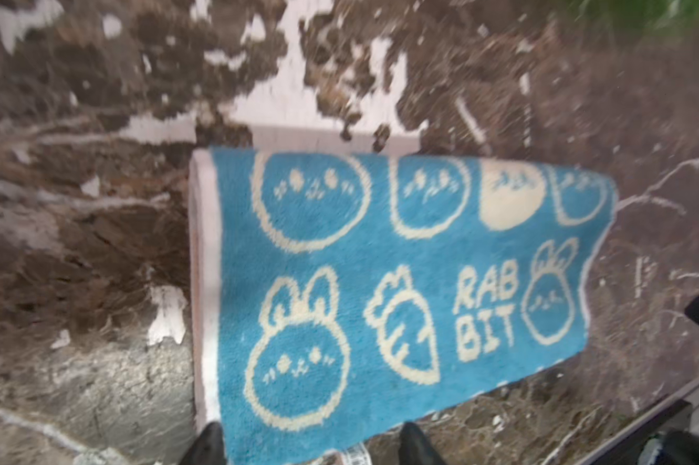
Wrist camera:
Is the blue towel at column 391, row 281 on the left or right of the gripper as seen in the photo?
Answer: right
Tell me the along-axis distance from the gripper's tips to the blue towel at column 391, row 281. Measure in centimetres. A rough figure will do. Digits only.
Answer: 8
